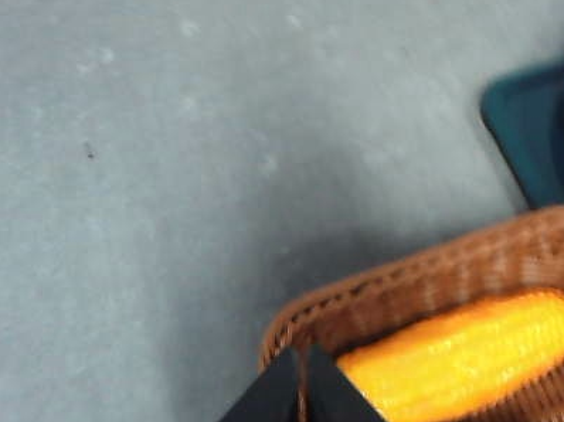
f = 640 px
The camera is 0.37 metres above the work surface.
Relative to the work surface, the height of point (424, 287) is 0.05 metres.
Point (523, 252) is 0.05 metres above the work surface.
